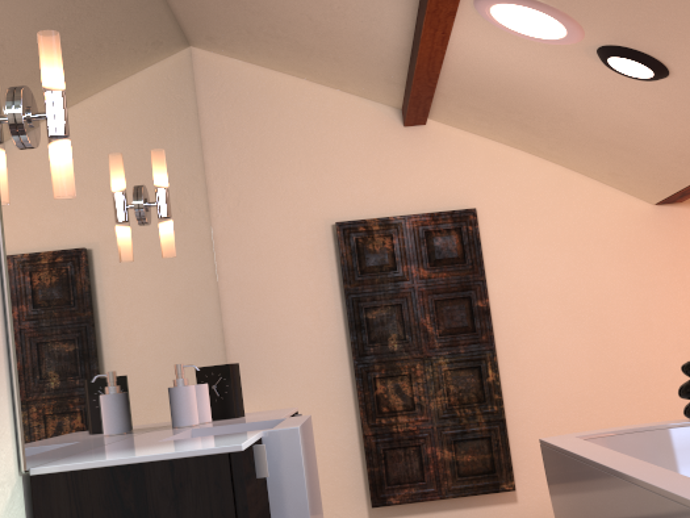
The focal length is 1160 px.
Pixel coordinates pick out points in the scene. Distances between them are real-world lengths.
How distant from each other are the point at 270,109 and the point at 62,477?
3527 millimetres

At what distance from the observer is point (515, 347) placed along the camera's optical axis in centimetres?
527

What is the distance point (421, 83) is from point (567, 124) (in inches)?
24.2

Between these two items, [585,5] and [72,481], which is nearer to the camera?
[72,481]

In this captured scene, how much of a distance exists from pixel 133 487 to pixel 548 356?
3.46 m

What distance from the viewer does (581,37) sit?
3.58 metres

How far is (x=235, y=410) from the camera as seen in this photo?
346cm

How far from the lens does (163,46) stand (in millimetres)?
4510

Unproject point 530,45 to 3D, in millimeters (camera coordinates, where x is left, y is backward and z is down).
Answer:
(-619, -3851, -713)

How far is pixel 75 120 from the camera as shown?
278 cm

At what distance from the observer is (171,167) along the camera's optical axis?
429cm

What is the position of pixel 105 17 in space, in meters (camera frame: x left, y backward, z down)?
(0.67, -3.36, -0.68)

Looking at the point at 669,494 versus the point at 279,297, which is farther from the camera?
the point at 279,297

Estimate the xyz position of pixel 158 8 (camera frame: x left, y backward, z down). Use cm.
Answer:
(71, -451, -95)

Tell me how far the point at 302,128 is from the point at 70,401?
315cm

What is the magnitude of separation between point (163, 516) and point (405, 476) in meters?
3.21

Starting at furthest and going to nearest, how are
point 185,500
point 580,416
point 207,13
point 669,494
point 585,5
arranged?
point 580,416 → point 207,13 → point 585,5 → point 669,494 → point 185,500

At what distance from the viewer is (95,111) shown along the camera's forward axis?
9.94 feet

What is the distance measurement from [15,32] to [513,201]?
333 cm

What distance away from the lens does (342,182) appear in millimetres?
5363

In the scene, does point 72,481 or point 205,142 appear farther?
point 205,142

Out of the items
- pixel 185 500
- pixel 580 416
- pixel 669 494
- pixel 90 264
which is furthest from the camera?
pixel 580 416

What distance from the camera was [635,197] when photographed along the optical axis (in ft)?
17.5
